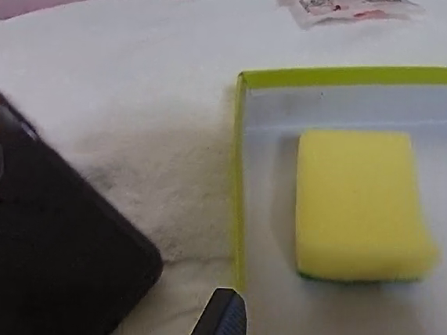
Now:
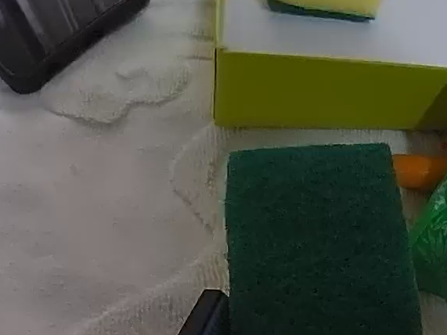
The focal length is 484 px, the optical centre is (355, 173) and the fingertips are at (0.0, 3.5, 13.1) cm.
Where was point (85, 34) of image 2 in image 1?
[100, 329]
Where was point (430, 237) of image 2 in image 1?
out of view
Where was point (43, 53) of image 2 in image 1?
out of view
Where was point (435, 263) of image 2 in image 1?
out of view
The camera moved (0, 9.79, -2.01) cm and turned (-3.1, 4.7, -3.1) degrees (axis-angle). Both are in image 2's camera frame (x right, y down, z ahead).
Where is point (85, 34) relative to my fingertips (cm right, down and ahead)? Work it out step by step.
Match in image 1: (100, 329)
Lens distortion: too large to triangulate
Depth ~ 16.5 cm
Right of the camera ~ -10.7 cm
Down from the camera ~ -5.5 cm
Offset = (right, down, depth) - fingertips = (-10.7, -5.5, 16.5) - (0.0, 3.5, 13.1) = (-10.7, -9.0, 3.4) cm
Is that point where the fingertips would close? no
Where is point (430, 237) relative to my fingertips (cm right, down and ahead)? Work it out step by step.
Match in image 1: out of view, so can't triangulate
Depth ~ 14.0 cm
Right of the camera = (x - centre x) * depth / focal length = (430 - 355) * 14.0 / 484 = 2.2 cm
Down from the camera = (y - centre y) * depth / focal length = (237 - 173) * 14.0 / 484 = 1.9 cm
Offset = (right, down, depth) - fingertips = (2.2, 1.9, 14.0) - (0.0, 3.5, 13.1) = (2.2, -1.6, 0.9) cm
Is that point where the fingertips would close? maybe
